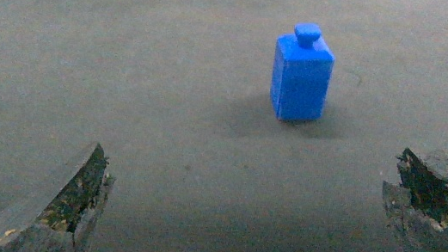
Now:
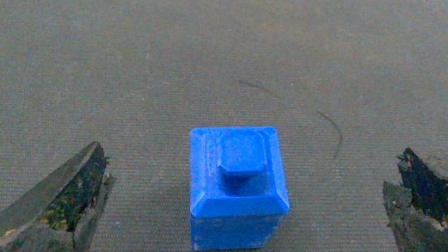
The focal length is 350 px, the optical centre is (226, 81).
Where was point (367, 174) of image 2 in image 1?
[380, 93]
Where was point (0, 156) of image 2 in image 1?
[153, 82]
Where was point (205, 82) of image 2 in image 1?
[269, 56]
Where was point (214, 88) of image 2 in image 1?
hidden
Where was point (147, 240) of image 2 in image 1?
[249, 113]
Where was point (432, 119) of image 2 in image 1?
[420, 73]
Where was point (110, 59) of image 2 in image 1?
[206, 46]
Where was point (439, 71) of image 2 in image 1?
[423, 54]
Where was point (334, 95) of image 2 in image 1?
[353, 62]
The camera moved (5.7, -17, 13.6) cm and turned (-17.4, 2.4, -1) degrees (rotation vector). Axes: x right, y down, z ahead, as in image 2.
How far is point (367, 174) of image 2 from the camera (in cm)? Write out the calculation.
Same point in image 1: (380, 93)
Lens distortion: small
Without the rotation = (380, 93) rotated by (17.4, -2.4, 1) degrees = (368, -12)
Disparity in y = -12 - 174 = -186 px
Pixels from centre = -12 - 81 = -93 px
Depth = (focal length × move down - pixels from centre × move ahead) / disparity = (350 × (-17) - (-93) × 13.6) / (-186) = (-5950 - (-1264.8)) / (-186) = -4685.2 / (-186) = 25.2 cm
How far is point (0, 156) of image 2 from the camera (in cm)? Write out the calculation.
Same point in image 1: (153, 82)
Lens distortion: small
Without the rotation = (153, 82) rotated by (17.4, -2.4, 1) degrees = (135, -30)
Disparity in y = -30 - 156 = -186 px
Pixels from centre = -30 - 81 = -111 px
Depth = (focal length × move down - pixels from centre × move ahead) / disparity = (350 × (-17) - (-111) × 13.6) / (-186) = (-5950 - (-1509.6)) / (-186) = -4440.4 / (-186) = 23.9 cm
